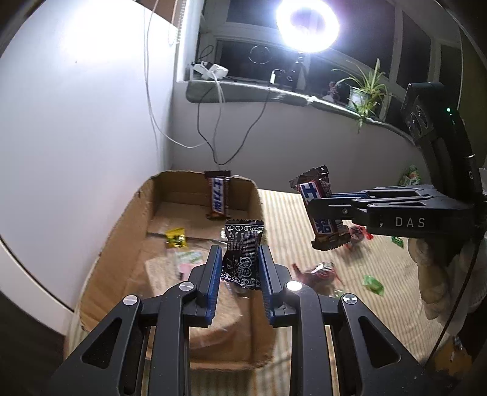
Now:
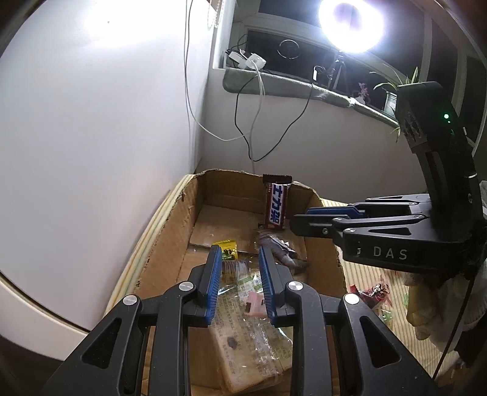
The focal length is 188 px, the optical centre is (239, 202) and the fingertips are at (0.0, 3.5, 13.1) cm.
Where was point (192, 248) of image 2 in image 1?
[150, 236]
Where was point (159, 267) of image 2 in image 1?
[118, 248]
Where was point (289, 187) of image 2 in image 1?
[228, 180]
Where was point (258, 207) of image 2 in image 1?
[207, 201]
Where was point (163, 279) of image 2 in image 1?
[124, 257]
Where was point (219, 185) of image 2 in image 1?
[174, 184]
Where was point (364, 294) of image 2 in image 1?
[306, 272]
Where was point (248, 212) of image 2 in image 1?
[199, 206]
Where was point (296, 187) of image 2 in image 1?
[236, 180]
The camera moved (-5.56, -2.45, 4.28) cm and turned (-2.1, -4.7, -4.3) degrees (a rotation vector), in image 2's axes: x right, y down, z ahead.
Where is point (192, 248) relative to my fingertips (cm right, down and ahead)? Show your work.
Match in image 1: (150, 236)
Lens distortion: small
With the camera's turn undone = (150, 236) rotated by (2.1, 4.7, 4.3) degrees = (167, 222)
Disparity in y = 222 − 248 = -26 px
Pixels from centre = 222 − 202 = 20 px
Depth = (focal length × move down − pixels from centre × move ahead) ÷ disparity = (188 × (-2.45) − 20 × 4.28) ÷ (-26) = (-460.6 − 85.6) ÷ (-26) = -546.2 ÷ (-26) = 21.0 cm
Right of the camera ≈ -5.6 cm
Down from the camera ≈ 5.3 cm
From the fingertips = (right, down, depth) − fingertips = (-5.6, 5.3, 21.0) − (0.0, 3.5, 13.1) = (-5.6, 1.8, 7.9) cm
Between the fingers? no
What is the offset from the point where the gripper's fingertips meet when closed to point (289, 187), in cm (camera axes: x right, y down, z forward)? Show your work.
Match in image 1: (228, 180)
Lens distortion: small
With the camera's turn undone = (228, 180) rotated by (2.1, 4.7, 4.3) degrees = (245, 173)
Disparity in x = 245 − 289 = -44 px
Pixels from centre = 245 − 239 = 6 px
Depth = (focal length × move right − pixels from centre × move ahead) ÷ disparity = (188 × (-5.56) − 6 × 4.28) ÷ (-44) = (-1045.28 − 25.68) ÷ (-44) = -1070.96 ÷ (-44) = 24.3 cm
Right of the camera = (x − centre x) × depth ÷ focal length = (289 − 239) × 24.3 ÷ 188 = 6.5 cm
Down from the camera = (y − centre y) × depth ÷ focal length = (187 − 202) × 24.3 ÷ 188 = -1.9 cm
From the fingertips = (right, down, depth) − fingertips = (6.5, -1.9, 24.3) − (0.0, 3.5, 13.1) = (6.5, -5.4, 11.2) cm
Between the fingers? no
